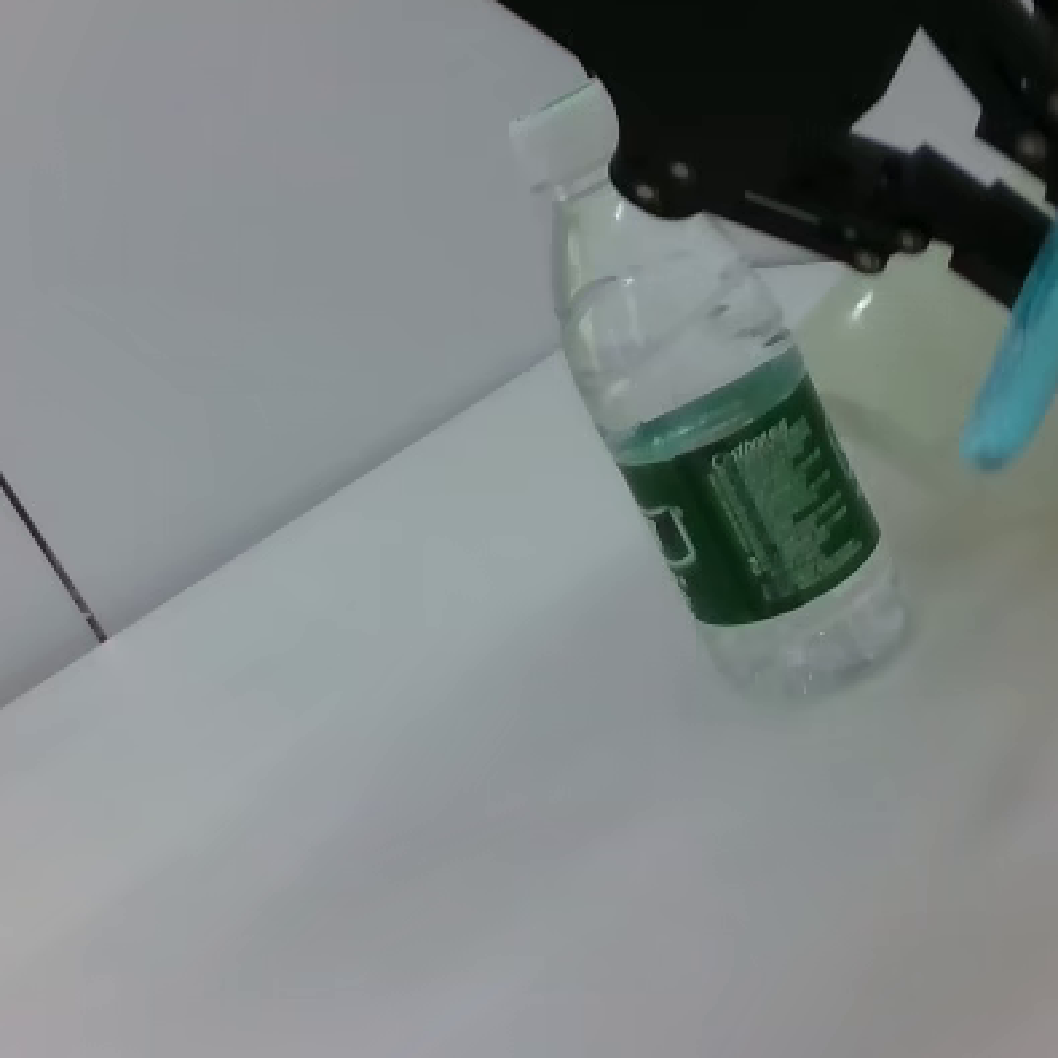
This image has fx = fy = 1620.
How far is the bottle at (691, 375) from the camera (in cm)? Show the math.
Real size ≈ 17.7 cm
Edges: (557, 104), (843, 682)
Apparent size = √((843 − 557)² + (682 − 104)²) = 645 px
Depth = focal length × real size / apparent size = 1620 × 17.7 / 645 = 44.5 cm
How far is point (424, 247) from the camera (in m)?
0.922
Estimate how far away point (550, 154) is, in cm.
41.9
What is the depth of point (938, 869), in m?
0.360
